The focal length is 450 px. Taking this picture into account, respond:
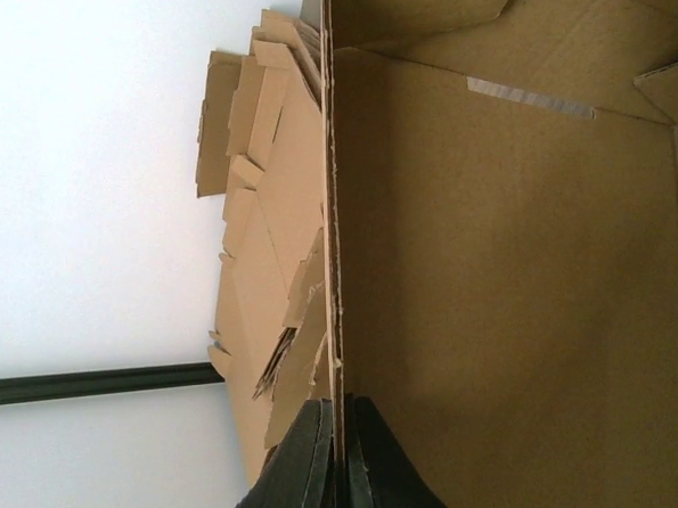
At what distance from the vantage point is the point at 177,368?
79.9 centimetres

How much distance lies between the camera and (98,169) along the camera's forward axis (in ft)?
1.84

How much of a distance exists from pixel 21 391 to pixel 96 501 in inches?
8.72

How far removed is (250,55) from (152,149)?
19.3 centimetres

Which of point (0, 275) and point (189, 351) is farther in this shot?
point (189, 351)

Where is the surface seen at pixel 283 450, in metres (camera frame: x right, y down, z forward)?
(-0.009, 0.030, 0.067)

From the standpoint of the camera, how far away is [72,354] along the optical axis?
0.70 meters

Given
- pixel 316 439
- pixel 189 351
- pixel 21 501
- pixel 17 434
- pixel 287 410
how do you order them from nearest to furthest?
pixel 316 439 → pixel 287 410 → pixel 21 501 → pixel 17 434 → pixel 189 351

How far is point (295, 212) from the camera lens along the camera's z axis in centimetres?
45.6

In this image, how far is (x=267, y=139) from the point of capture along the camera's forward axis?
52.8 cm

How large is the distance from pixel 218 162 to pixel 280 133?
14.1 cm

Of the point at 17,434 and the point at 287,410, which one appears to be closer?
the point at 287,410

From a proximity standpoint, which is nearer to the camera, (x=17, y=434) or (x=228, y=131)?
(x=228, y=131)

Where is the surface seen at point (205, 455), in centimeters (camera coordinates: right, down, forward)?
(-21.3, 32.0, 70.0)

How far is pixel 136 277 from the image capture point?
0.67 m

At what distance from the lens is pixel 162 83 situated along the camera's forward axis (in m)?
0.53

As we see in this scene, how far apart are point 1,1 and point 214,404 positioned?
0.63 metres

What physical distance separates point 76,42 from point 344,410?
54.8 centimetres

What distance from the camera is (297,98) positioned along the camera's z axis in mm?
445

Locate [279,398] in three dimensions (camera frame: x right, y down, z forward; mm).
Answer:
(-45, 109, 334)

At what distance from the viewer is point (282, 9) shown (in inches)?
21.02

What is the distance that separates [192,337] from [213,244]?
0.20 m

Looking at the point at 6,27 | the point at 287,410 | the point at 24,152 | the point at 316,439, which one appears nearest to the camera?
the point at 316,439
